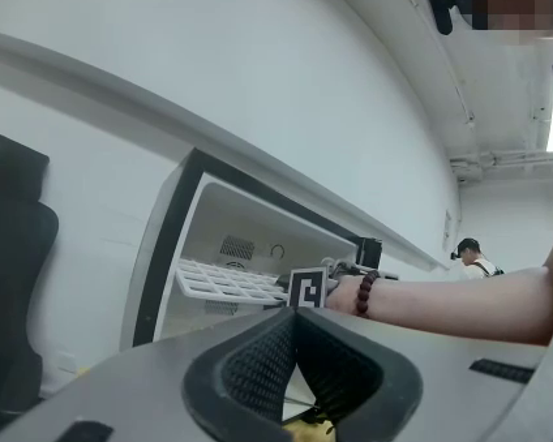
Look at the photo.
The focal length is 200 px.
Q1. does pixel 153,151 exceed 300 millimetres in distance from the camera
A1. Yep

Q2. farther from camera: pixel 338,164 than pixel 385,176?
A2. Nope

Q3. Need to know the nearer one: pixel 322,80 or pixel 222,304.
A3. pixel 222,304

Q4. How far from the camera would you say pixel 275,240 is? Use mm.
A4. 521

